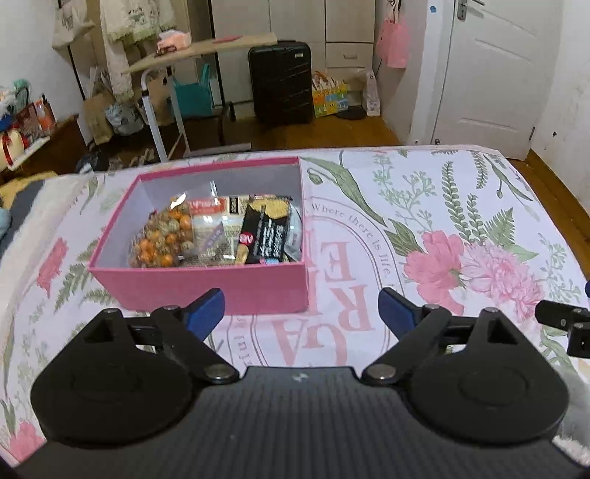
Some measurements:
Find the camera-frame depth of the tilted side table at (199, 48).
83.4 centimeters
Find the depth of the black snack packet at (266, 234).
32.9 centimeters
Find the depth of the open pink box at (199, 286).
29.9 centimeters
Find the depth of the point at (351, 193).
50.9 centimeters
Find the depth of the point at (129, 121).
137.1 centimeters
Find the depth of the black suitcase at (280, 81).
144.9 centimeters
